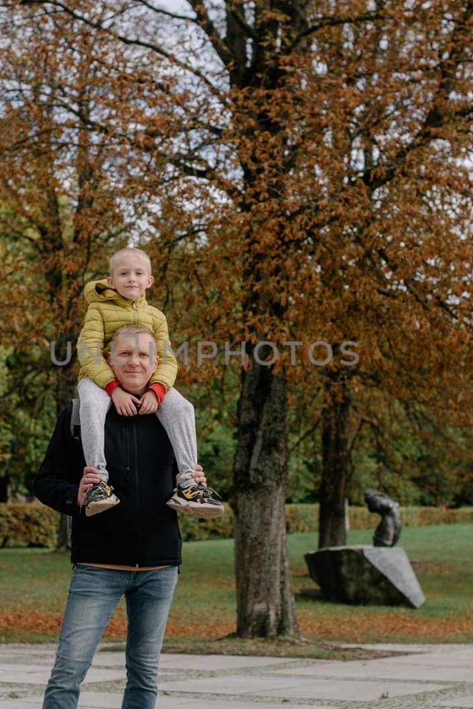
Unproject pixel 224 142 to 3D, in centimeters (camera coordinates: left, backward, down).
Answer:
(12, -1341, -221)

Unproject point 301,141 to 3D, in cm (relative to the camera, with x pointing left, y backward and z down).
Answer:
(-68, -1355, -225)

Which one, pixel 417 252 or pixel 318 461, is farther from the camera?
pixel 318 461

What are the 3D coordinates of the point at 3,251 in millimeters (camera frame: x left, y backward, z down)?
(5629, -30821, -2480)

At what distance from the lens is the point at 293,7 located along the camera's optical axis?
15282 mm

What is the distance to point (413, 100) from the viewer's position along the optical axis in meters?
14.2

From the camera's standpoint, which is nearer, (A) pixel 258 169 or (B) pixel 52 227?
(A) pixel 258 169

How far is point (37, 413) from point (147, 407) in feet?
89.2

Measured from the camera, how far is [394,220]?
1307 centimetres

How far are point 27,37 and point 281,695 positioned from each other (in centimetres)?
943

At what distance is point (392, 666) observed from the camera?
41.2 feet

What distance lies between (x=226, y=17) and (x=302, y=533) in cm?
3332

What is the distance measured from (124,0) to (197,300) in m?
6.46

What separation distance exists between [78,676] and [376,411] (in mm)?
21731

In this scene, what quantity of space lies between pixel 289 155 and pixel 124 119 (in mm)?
1817

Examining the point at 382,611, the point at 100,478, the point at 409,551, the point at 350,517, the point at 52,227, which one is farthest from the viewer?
the point at 350,517

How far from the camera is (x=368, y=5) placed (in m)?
18.4

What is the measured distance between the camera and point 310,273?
43.4 feet

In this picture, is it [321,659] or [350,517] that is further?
[350,517]

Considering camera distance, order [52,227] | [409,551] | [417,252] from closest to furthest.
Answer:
[417,252]
[52,227]
[409,551]

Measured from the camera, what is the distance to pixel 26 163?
50.0 ft

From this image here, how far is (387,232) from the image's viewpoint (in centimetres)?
1305

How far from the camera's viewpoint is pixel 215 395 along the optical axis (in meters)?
19.3
